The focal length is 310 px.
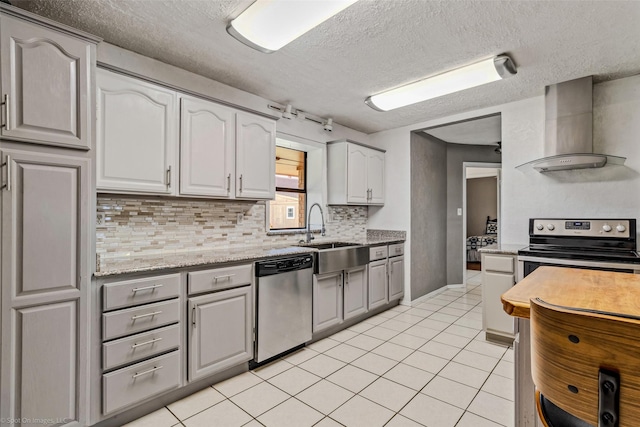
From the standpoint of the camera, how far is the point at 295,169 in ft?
13.1

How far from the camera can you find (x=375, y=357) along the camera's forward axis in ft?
8.87

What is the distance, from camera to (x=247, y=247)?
10.1 feet

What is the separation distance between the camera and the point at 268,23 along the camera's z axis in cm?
198

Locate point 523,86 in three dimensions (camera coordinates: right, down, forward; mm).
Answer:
(1979, -1235, 3023)

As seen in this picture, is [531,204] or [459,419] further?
[531,204]

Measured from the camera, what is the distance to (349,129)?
4.48m

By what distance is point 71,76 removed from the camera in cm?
166

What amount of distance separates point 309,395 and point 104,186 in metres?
1.94

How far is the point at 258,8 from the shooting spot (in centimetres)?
187

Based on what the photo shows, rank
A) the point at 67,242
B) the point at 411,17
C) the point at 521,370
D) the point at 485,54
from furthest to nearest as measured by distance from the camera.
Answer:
the point at 485,54 > the point at 411,17 > the point at 67,242 > the point at 521,370

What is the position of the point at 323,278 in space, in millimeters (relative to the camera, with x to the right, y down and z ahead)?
(35, 646, 3092)

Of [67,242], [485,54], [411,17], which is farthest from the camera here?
[485,54]

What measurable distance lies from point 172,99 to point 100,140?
59 centimetres

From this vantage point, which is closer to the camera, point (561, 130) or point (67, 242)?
point (67, 242)

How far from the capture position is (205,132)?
98.0 inches

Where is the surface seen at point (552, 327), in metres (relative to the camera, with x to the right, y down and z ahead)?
(0.61, 0.30, 0.82)

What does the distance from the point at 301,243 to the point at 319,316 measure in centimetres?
87

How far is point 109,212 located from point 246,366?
1564 millimetres

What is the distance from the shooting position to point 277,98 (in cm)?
334

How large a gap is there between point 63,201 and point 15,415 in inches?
41.1

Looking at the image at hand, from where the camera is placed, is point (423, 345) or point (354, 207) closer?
point (423, 345)

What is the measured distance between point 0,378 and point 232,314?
1210 mm
